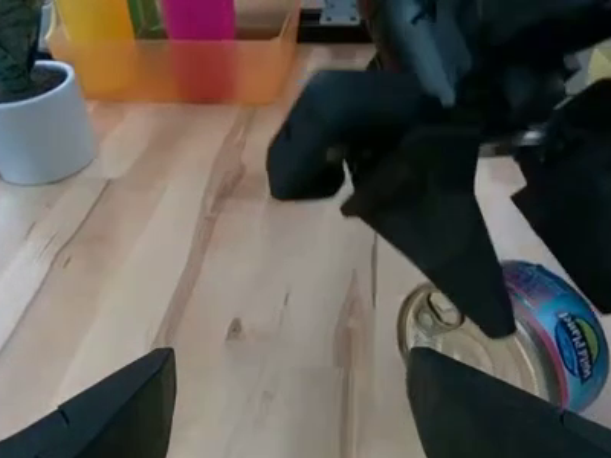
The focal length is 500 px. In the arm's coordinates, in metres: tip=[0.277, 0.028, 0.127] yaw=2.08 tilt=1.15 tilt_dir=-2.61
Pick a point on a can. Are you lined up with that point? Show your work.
Can: pixel (549, 359)
Spot straight below the gripper: below the picture
Error right in the picture ~ 0.102 m
Error up in the picture ~ 0.051 m
Picture right, in the arm's axes = (cos(yaw), sin(yaw)) = (cos(2.08), sin(2.08)) = (-0.487, 0.873)
Picture up, in the arm's axes = (-sin(yaw), cos(yaw)) = (-0.873, -0.487)
Move = error right * picture right + error up * picture up = 0.102 * (-0.487, 0.873) + 0.051 * (-0.873, -0.487) = (-0.094, 0.064) m
Target = tip + move = (0.277, 0.028) + (-0.094, 0.064) = (0.183, 0.092) m
Distance to move = sqrt((-0.094)**2 + 0.064**2) = 0.114 m
Lined up (within 0.02 m)? 0.114 >= 0.02, so no
